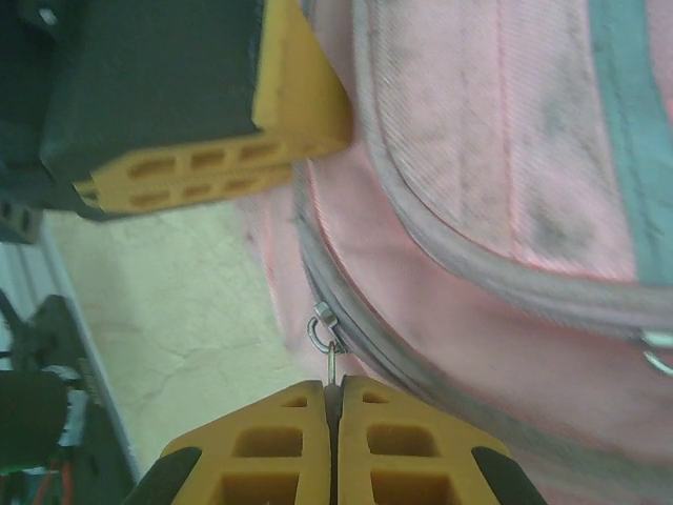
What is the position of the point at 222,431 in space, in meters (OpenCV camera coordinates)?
(-0.019, 0.030, 0.068)

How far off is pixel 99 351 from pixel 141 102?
295 millimetres

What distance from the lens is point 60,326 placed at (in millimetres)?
324

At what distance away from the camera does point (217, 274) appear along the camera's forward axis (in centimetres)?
27.0

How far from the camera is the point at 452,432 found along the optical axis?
0.07m

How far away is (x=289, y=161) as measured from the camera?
10.0 centimetres

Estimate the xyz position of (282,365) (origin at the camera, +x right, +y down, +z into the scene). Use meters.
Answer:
(-0.028, 0.064, 0.228)

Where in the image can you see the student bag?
(494, 146)

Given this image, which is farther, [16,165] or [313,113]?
[313,113]

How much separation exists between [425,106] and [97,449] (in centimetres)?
29.3

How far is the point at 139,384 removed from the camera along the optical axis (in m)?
0.28

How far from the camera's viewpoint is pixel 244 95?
0.07m

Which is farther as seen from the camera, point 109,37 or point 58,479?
point 58,479

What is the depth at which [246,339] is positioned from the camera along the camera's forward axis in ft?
0.80

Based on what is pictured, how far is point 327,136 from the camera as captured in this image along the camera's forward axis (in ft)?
0.31

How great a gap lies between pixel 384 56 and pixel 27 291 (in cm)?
41.2

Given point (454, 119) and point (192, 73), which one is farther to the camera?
point (454, 119)

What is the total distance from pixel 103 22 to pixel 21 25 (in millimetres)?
15
